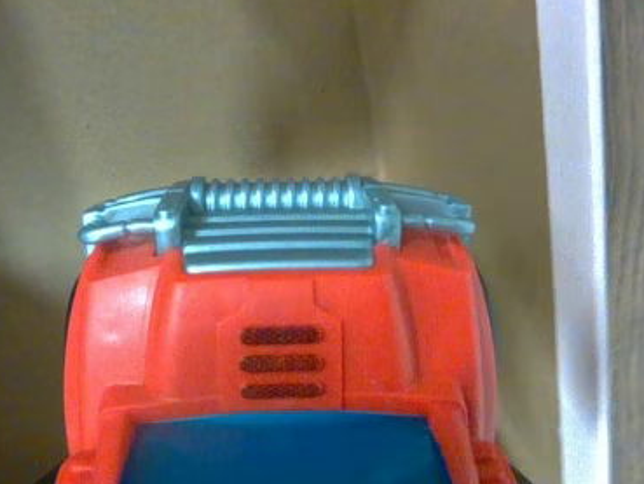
- point 138,63 distance from lens: 17 cm
- measured depth of point 315,456: 6 cm
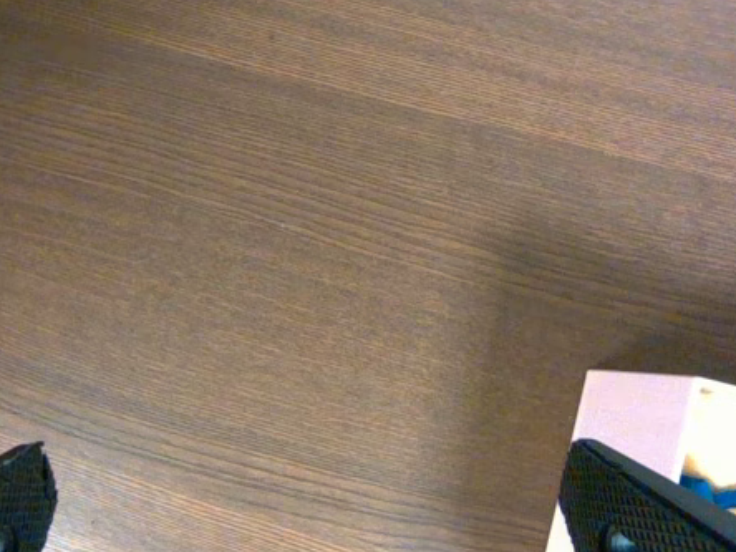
- the container near 634,421 distance from lens: 28 cm
- measured depth of point 179,221: 35 cm
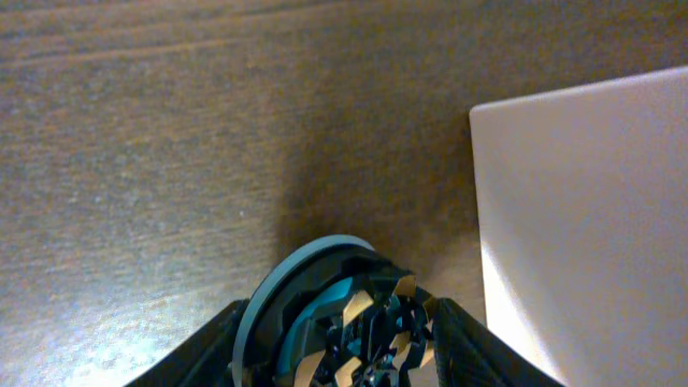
- the container near 581,216 distance from lens: 7 cm
- measured depth of point 479,65: 11 cm
